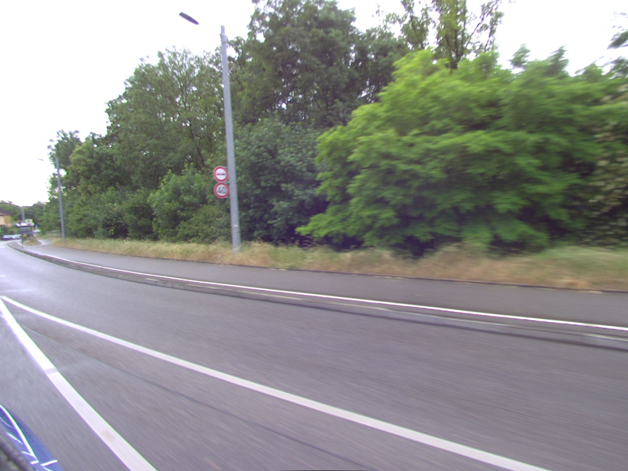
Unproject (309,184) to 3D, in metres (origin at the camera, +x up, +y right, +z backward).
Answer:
(2.16, -0.20, -17.11)

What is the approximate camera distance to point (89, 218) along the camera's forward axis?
33.6 metres

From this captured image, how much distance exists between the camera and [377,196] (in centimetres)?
1088

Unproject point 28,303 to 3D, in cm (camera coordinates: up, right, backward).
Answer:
(-152, -648, -916)

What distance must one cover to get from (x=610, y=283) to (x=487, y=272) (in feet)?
7.58

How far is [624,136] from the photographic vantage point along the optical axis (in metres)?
10.8

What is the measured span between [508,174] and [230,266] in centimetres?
960

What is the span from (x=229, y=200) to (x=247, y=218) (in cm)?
149

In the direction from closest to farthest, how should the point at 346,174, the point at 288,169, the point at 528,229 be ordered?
the point at 528,229 < the point at 346,174 < the point at 288,169

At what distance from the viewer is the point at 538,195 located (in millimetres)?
9950

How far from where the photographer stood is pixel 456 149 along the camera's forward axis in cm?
948

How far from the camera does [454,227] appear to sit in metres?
10.7

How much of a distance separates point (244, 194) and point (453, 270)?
11300 millimetres

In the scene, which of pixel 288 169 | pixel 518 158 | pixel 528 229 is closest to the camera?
pixel 518 158

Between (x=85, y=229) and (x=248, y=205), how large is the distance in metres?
29.3

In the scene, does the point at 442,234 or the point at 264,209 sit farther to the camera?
the point at 264,209

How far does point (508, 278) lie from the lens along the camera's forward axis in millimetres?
8536

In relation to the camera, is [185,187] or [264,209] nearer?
[264,209]

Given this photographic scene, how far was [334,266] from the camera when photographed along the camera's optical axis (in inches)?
457

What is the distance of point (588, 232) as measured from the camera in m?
11.4

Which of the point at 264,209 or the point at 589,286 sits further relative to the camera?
the point at 264,209

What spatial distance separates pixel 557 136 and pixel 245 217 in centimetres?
1215

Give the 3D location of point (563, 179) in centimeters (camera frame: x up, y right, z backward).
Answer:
(142, 654, -1004)
